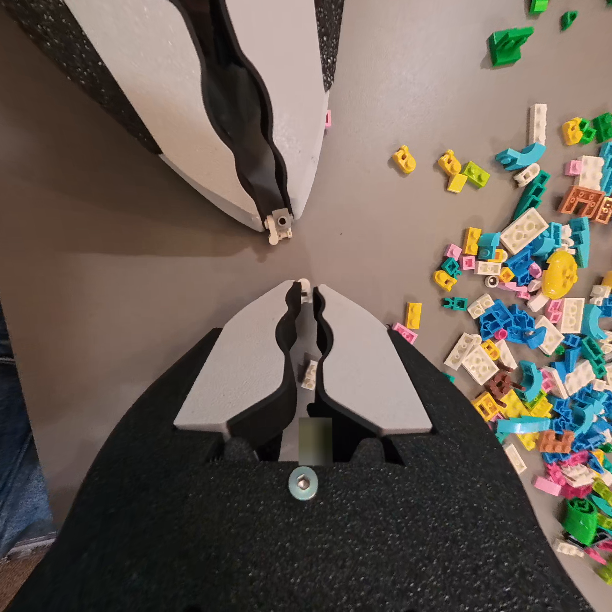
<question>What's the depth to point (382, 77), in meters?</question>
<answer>The depth is 0.143 m.</answer>
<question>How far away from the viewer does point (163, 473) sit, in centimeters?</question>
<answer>It's about 5.4 cm away.</answer>
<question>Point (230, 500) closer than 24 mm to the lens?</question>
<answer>no</answer>
